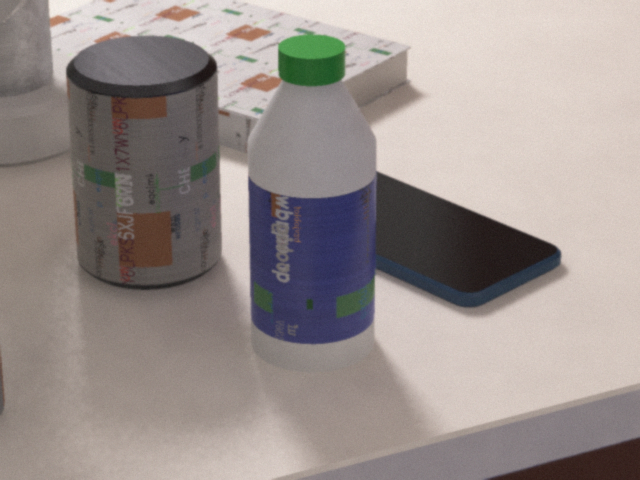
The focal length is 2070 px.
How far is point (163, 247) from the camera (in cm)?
102.0
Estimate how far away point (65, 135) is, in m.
1.172
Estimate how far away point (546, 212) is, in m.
1.112
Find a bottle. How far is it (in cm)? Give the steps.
Location: (312, 215)
Opposite edges: (312, 34), (312, 371)
Size in pixels = 371 − 34 = 337 px
Actual size ≈ 15.6 cm
Depth = focal length × actual size / size in pixels = 2070 × 15.6 / 337 = 95.8 cm
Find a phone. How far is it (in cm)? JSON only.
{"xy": [453, 246], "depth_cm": 105.7}
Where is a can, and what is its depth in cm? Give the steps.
Location: (145, 161)
Opposite edges: (140, 36), (147, 289)
Size in pixels = √((147 − 140)² + (289 − 36)²) = 253 px
Actual size ≈ 12.7 cm
Depth = focal length × actual size / size in pixels = 2070 × 12.7 / 253 = 103.9 cm
